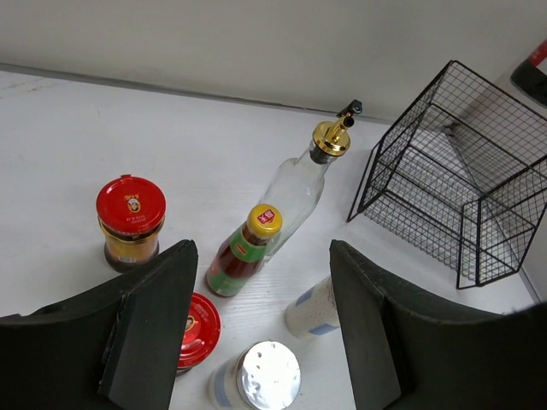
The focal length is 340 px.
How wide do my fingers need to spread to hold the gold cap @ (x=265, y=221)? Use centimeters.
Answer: Roughly 3.2 cm
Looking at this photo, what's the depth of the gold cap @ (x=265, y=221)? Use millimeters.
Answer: Roughly 314 mm
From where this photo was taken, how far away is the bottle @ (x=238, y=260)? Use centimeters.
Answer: Roughly 36.1 cm
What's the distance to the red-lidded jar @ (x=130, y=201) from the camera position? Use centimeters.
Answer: Roughly 33.4 cm
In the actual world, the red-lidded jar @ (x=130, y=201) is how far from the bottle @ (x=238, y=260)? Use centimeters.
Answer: Roughly 12.5 cm
